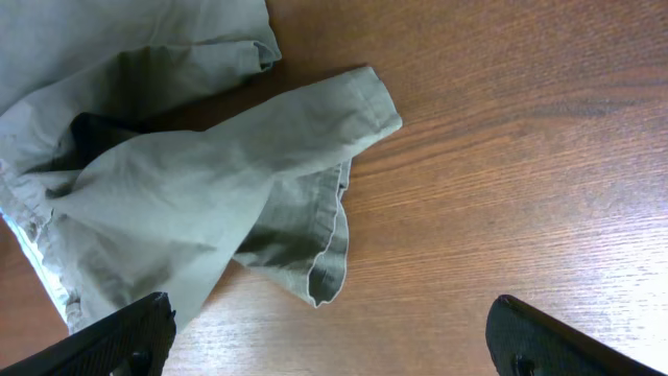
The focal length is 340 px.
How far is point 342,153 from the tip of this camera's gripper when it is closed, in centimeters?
15.9

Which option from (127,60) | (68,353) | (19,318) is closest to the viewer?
(68,353)

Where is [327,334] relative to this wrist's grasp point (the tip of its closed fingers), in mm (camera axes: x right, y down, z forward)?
(-3, 98, 208)

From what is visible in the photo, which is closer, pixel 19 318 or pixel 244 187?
pixel 244 187

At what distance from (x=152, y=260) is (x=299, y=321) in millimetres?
137

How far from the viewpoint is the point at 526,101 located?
214mm

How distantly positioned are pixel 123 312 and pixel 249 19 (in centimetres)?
25.7

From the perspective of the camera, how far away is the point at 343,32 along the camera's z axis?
0.814 feet

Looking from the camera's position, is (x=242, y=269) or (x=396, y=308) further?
(x=242, y=269)

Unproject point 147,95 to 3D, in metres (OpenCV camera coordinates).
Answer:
(-0.168, -0.083, 0.308)

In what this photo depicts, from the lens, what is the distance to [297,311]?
31.0 cm

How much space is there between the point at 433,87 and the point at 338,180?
3.73 inches

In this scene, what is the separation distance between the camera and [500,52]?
0.703 feet

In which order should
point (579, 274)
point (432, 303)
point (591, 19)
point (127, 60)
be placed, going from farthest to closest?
1. point (127, 60)
2. point (432, 303)
3. point (579, 274)
4. point (591, 19)

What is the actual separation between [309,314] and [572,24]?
287 millimetres

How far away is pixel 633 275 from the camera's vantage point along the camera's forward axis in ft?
0.690

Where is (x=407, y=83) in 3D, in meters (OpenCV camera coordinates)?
(0.054, -0.073, 0.238)

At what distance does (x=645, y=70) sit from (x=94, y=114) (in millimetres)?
403

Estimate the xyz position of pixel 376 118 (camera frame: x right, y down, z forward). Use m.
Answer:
(0.032, -0.048, 0.241)

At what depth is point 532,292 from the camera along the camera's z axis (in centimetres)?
23.3

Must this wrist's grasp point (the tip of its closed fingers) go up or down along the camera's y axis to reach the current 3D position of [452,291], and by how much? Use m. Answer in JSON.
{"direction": "down", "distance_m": 0.044}

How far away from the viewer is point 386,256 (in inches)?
10.55

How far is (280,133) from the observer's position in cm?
24.3

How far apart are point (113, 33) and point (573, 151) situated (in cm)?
37.4

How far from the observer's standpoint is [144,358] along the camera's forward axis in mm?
81

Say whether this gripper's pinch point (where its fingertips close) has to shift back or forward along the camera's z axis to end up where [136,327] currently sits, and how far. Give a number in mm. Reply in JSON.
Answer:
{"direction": "back", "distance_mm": 18}

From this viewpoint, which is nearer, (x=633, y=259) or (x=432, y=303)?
(x=633, y=259)
